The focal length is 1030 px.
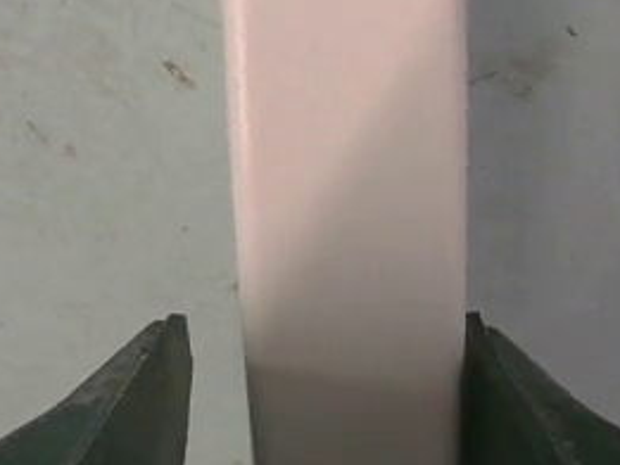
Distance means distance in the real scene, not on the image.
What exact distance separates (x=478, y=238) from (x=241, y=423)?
0.056 meters

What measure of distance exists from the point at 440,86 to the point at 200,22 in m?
0.050

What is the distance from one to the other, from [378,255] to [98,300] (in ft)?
0.226

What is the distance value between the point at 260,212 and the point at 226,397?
7.2 cm

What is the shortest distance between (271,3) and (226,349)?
0.270ft

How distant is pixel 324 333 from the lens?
0.414ft

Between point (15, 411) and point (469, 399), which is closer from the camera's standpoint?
point (469, 399)

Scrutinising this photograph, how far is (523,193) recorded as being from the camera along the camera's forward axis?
0.165 meters

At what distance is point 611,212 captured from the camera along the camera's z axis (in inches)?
6.53

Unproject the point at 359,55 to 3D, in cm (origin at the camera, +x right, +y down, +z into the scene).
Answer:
(0.6, -2.0, 11.5)

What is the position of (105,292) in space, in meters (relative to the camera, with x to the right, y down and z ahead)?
(-0.035, 0.010, 0.175)

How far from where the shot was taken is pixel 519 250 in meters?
0.170

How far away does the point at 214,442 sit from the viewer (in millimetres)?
190

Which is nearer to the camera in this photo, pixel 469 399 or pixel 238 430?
pixel 469 399

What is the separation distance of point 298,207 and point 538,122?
0.055 m

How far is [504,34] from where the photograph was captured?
0.152 meters

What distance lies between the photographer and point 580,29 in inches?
5.96

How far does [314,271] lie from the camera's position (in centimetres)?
12.4

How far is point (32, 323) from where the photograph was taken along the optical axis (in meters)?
0.178

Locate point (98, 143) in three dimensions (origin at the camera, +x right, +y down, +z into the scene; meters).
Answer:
(-0.033, -0.014, 0.161)
